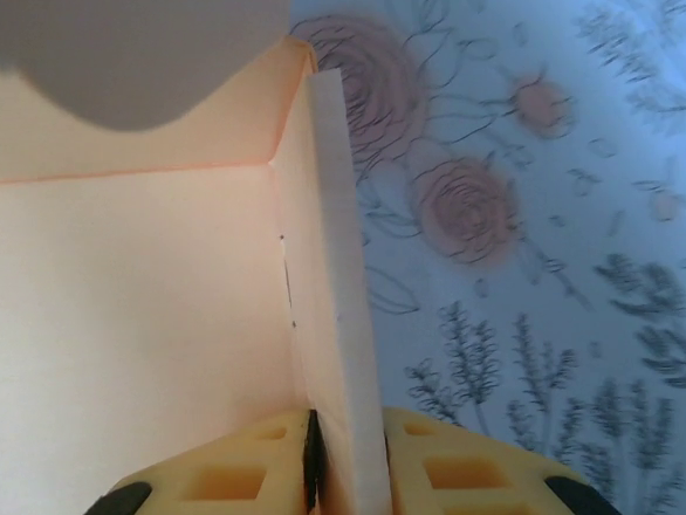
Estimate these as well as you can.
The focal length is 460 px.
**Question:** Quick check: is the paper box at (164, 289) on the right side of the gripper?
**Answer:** nope

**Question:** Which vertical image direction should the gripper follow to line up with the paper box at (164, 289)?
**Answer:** up

